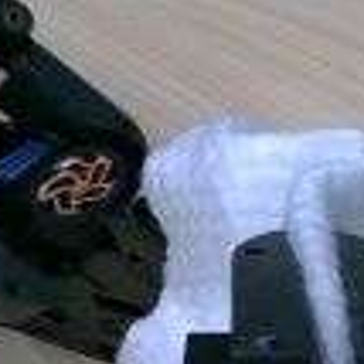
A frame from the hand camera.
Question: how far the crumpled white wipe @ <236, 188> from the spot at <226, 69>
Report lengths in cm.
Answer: Approximately 17.1 centimetres

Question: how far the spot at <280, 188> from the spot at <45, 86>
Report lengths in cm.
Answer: Approximately 8.2 centimetres

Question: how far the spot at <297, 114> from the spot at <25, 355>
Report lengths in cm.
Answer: Approximately 12.0 centimetres

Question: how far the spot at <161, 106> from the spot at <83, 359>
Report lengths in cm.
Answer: Approximately 10.8 centimetres

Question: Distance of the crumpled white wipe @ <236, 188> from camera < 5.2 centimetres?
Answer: No

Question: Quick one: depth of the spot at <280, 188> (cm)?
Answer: Approximately 11.5 centimetres

